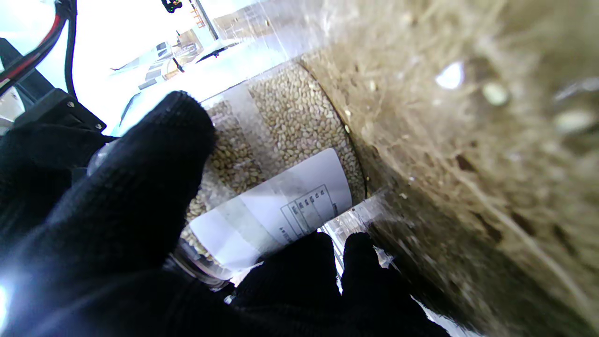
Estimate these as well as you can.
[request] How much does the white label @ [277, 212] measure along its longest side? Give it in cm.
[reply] 6.0 centimeters.
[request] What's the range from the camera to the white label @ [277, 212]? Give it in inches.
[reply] 3.8 inches.
